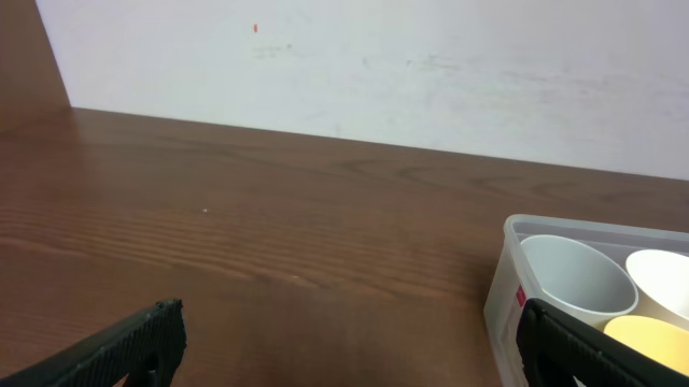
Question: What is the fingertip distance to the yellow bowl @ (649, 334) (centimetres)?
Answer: 21.8

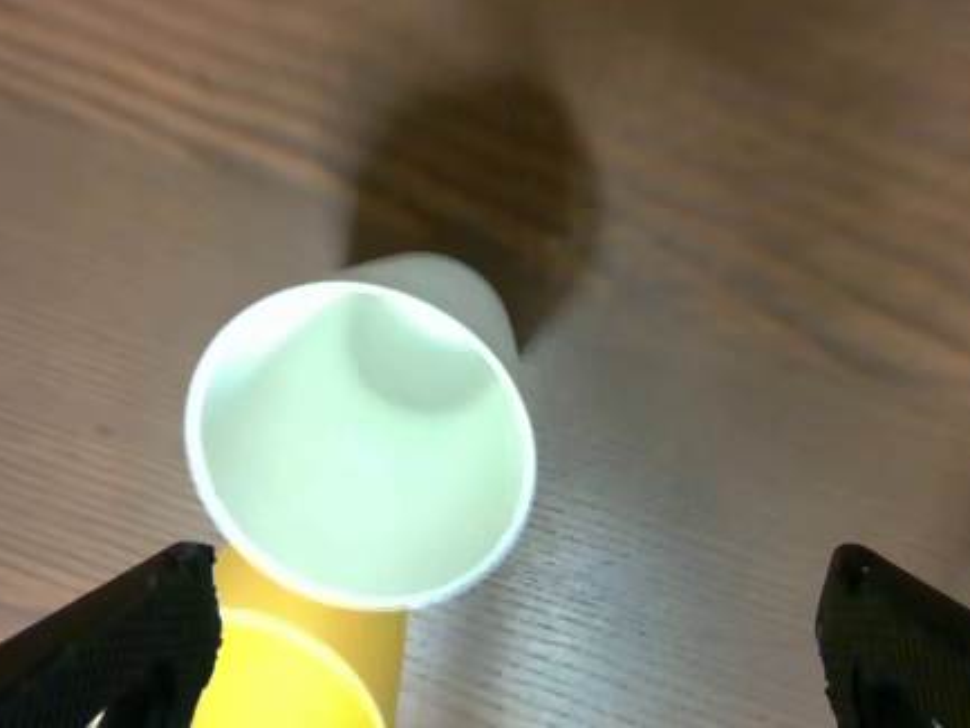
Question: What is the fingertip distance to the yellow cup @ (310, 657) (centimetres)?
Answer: 10.0

